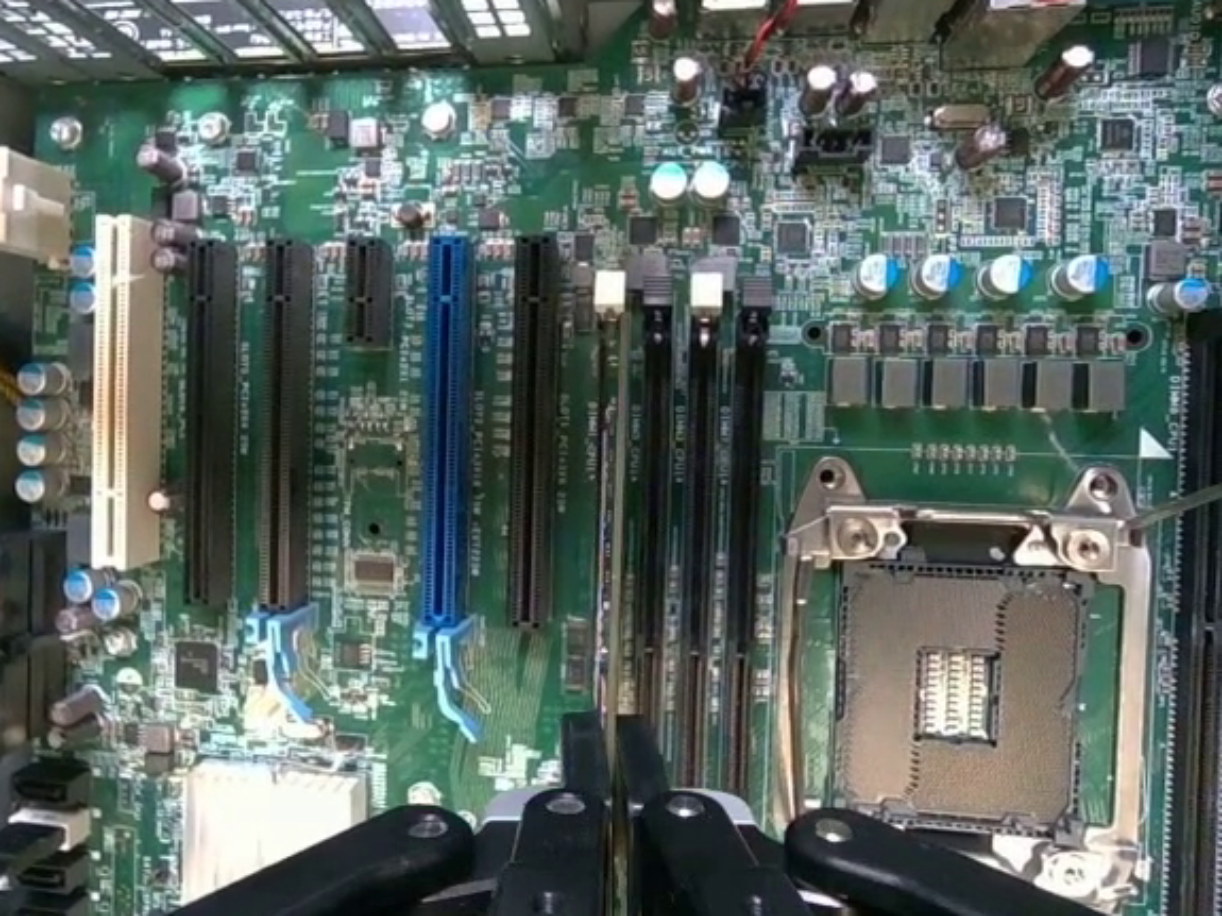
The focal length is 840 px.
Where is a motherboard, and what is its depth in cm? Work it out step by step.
Position in the image: (521, 394)
Edges: (20, 417), (1193, 417)
Size in the image = 1193 - 20 = 1173 px
Physical size ≈ 27.4 cm
Distance from the camera = focal length · physical size / size in the image = 840 · 27.4 / 1173 = 19.6 cm
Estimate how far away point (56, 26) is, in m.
0.186
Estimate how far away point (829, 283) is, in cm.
18.8
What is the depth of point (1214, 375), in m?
0.172
